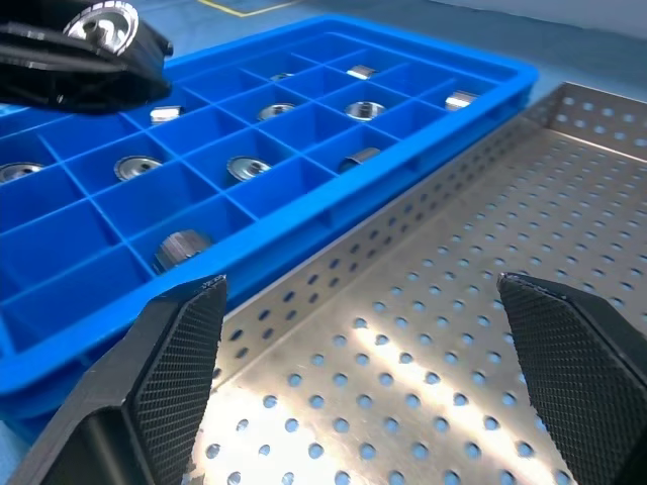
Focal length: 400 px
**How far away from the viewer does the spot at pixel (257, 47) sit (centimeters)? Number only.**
36

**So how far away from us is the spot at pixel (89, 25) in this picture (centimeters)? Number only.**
16

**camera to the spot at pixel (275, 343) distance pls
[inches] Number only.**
8

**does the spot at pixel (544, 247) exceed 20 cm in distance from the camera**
Yes

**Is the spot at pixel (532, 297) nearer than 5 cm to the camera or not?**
No

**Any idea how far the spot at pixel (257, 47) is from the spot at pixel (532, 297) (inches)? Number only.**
14

